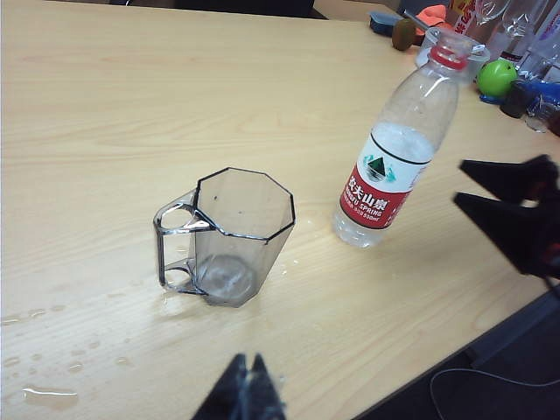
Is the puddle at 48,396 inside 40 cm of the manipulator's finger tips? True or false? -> true
